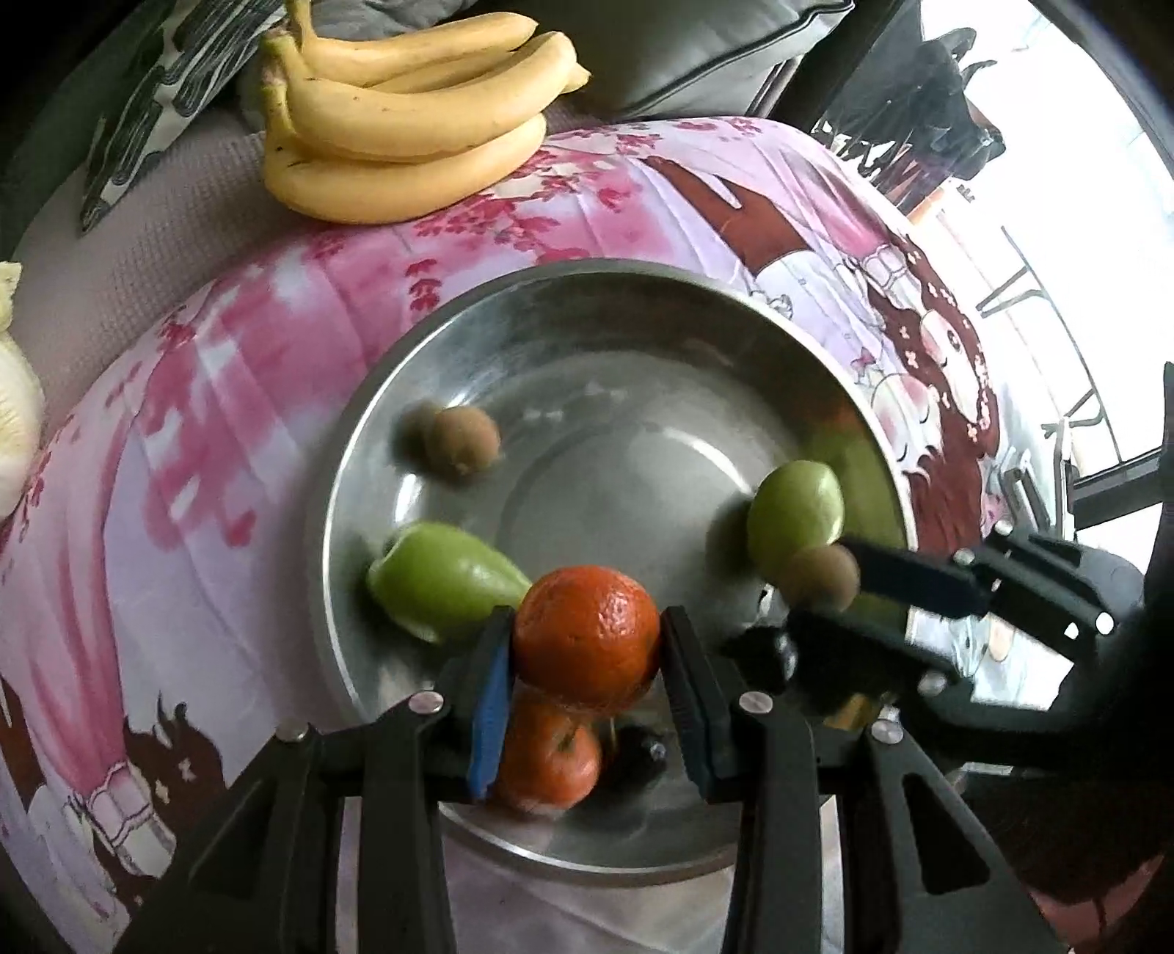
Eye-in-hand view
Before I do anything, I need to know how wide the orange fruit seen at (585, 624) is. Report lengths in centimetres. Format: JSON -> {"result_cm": 3.6}
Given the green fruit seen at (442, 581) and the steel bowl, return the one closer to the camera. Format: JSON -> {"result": "green fruit"}
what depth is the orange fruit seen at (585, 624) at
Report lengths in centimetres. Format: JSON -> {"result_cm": 10.1}
